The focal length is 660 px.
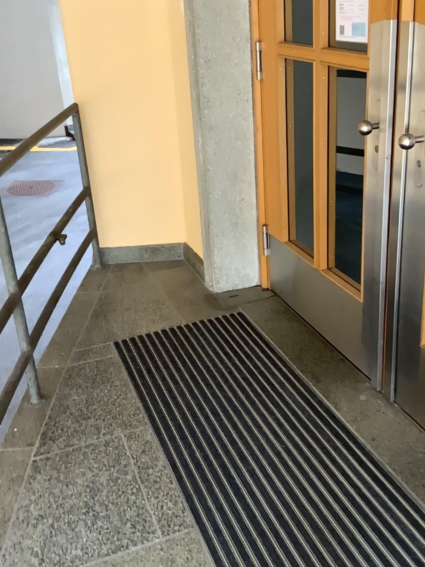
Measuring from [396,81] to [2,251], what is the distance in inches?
56.0

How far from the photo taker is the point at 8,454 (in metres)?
2.34

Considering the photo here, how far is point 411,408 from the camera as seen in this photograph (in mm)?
2323

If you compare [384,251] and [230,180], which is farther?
[230,180]

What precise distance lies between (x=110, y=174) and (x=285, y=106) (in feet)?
4.10

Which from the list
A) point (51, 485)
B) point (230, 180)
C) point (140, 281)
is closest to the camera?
point (51, 485)

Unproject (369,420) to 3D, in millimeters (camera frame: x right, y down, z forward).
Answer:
(560, 489, 2370)

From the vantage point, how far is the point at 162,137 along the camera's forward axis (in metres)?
3.57

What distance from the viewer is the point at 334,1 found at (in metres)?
2.40

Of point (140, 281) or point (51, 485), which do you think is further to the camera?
point (140, 281)

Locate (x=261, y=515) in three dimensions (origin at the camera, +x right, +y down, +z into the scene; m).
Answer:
(0.15, 0.70, 2.00)

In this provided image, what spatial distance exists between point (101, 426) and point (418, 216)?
1350mm

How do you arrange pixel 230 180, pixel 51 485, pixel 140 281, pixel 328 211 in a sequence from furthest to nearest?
pixel 140 281 → pixel 230 180 → pixel 328 211 → pixel 51 485

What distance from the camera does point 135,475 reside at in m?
2.20

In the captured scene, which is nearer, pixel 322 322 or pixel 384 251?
pixel 384 251

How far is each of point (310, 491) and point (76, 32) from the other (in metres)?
2.53

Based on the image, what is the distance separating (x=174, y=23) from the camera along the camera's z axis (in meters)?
3.26

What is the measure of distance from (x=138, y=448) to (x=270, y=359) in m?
0.74

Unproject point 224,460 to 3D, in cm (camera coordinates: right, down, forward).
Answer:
(4, 60, 224)

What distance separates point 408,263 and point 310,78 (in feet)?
2.84

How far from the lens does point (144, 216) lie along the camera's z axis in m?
3.81

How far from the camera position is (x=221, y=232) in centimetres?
326

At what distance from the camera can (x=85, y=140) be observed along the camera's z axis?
3.57 meters
